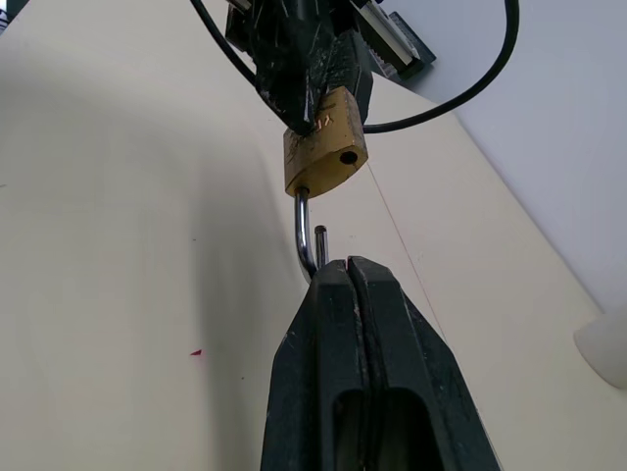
### Relative to the camera, is the brass padlock at 325,146 nearer than point 191,340? Return a boolean.
True

### Please tell me the depth of point 188,198 as seen from the camera. Reply in plain English.
Somewhere near 10.4 in.

### Can you tell if point 488,141 is closer to the camera than point 583,372? Return a boolean.
False

### I need the depth offset of point 409,232 relative to point 310,39, please. Reply in plain English.
It's 11.7 in deeper.

### How much distance lies between the brass padlock at 325,146 and point 310,39, point to point? Reply in plain English.
About 1.2 in.

### Range to point 323,103? Reply in plain English.
Point 323,103 sits about 4.7 in away.

